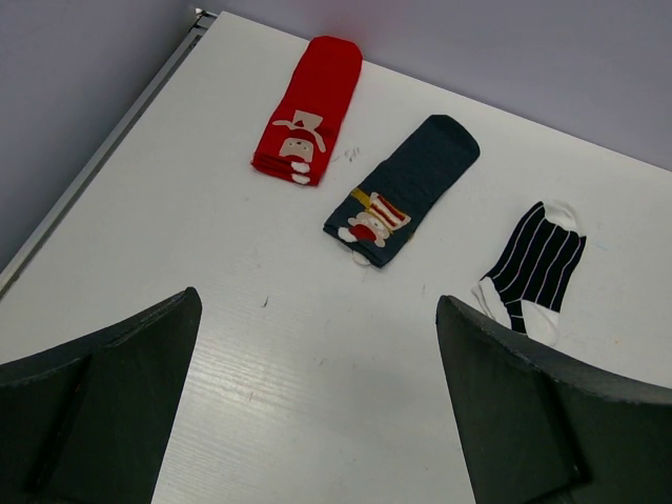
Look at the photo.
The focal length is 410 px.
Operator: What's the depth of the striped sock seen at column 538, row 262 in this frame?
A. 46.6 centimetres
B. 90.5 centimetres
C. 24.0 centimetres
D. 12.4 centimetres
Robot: A. 46.6 centimetres
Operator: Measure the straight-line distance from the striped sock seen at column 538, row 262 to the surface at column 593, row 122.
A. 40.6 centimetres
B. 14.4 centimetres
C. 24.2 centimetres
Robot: C. 24.2 centimetres
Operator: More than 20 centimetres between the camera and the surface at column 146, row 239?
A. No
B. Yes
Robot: B. Yes
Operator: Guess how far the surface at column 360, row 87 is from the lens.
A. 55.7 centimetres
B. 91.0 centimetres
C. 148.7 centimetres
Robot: A. 55.7 centimetres
